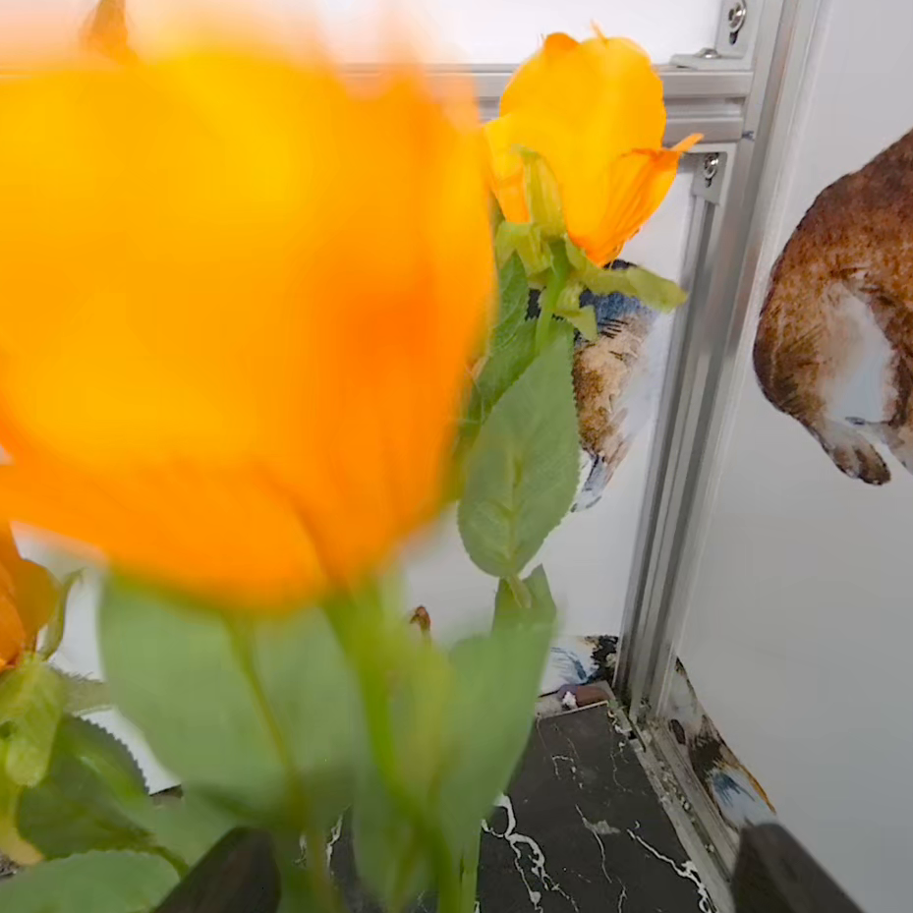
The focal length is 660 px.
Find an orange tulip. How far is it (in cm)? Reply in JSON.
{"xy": [583, 102], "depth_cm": 17.8}
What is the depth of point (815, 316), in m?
0.34
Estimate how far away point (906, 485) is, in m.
0.31
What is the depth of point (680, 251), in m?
0.39
